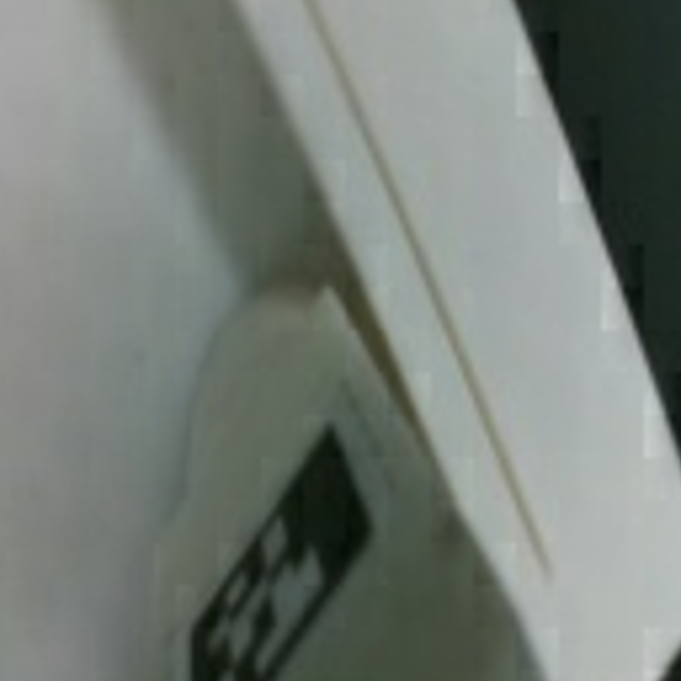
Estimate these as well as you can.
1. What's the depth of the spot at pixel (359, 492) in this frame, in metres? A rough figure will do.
The depth is 0.08 metres.
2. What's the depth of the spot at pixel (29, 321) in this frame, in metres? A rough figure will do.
The depth is 0.13 metres.
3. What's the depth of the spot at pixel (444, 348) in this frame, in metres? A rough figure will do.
The depth is 0.12 metres.
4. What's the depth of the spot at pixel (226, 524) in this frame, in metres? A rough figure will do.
The depth is 0.09 metres.
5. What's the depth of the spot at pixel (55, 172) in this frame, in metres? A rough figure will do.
The depth is 0.13 metres.
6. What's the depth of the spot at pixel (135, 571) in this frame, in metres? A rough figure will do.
The depth is 0.14 metres.
